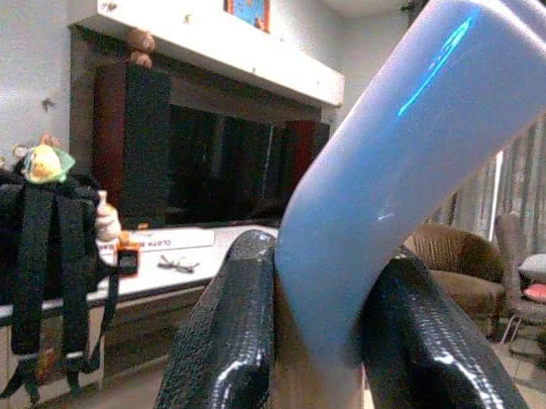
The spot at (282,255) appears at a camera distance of 7.6 cm.
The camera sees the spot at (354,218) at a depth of 6.8 cm.
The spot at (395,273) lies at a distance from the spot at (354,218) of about 1.5 cm.
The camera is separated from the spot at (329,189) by 7.0 cm.
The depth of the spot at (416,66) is 6.5 cm.
